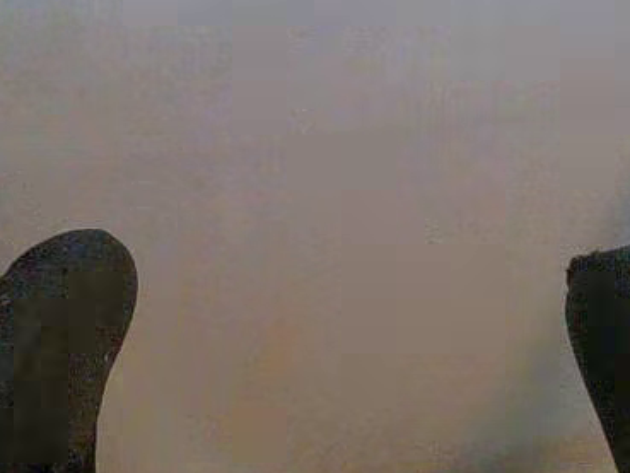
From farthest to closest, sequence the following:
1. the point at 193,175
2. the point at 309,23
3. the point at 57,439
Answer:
the point at 193,175
the point at 309,23
the point at 57,439

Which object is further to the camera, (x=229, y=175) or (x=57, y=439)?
(x=229, y=175)

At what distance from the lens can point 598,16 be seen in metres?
0.280

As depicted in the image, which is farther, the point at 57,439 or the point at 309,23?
the point at 309,23

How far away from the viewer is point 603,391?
0.307 feet

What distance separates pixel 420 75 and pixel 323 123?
0.149 feet

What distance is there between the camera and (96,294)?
86 mm

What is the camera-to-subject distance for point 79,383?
81 millimetres

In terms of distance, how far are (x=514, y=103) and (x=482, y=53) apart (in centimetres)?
3.6

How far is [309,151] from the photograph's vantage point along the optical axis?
1.013 ft

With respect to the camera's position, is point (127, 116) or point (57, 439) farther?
point (127, 116)

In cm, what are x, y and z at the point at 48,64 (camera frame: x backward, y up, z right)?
(-25.0, 6.3, -9.8)

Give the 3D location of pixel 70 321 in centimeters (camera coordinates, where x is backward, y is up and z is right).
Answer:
(-7.7, -1.0, -2.7)

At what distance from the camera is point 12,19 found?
0.234 meters

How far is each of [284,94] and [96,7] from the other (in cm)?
8.1

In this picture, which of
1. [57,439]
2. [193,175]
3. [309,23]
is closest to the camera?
[57,439]

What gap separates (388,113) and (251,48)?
7.0 centimetres

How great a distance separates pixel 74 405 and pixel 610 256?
0.232 feet

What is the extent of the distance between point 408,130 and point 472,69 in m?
0.039

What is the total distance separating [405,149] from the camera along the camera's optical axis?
31.9cm

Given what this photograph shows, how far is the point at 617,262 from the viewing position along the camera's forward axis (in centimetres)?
9.2

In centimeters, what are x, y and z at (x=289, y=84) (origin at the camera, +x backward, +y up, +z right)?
(-27.8, 6.1, -1.0)

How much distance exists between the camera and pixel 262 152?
30.4cm
